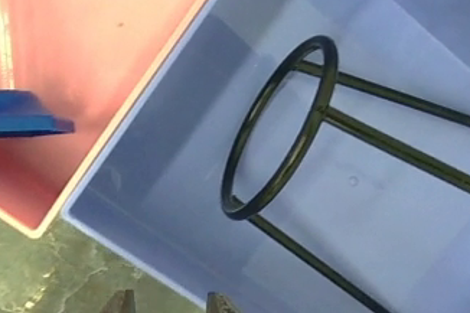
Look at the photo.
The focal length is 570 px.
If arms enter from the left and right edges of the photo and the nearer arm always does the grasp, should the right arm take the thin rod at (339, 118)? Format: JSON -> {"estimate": "yes"}
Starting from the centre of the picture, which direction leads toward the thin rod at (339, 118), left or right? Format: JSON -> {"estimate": "right"}
